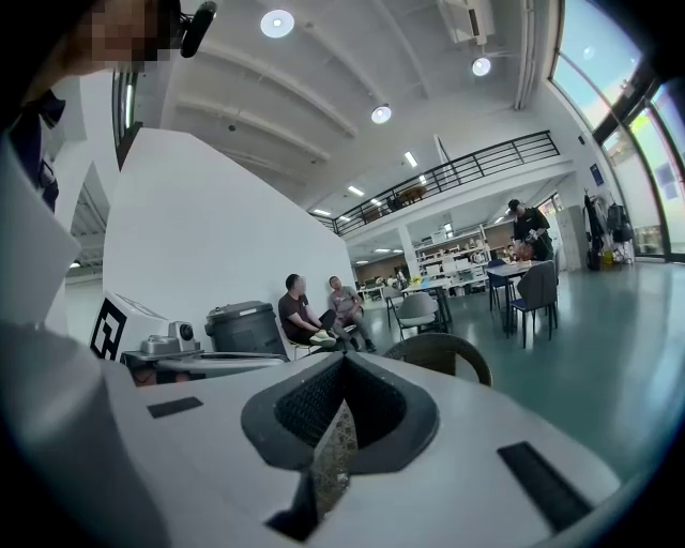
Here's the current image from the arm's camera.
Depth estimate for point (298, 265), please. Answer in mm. ~2458 mm.
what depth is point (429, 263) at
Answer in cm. ~451.4 cm.
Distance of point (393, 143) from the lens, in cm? ~471.9 cm.
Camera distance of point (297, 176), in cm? ~600.7 cm.
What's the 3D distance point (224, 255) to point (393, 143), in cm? ~619.7 cm.
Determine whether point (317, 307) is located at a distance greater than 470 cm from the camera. No.
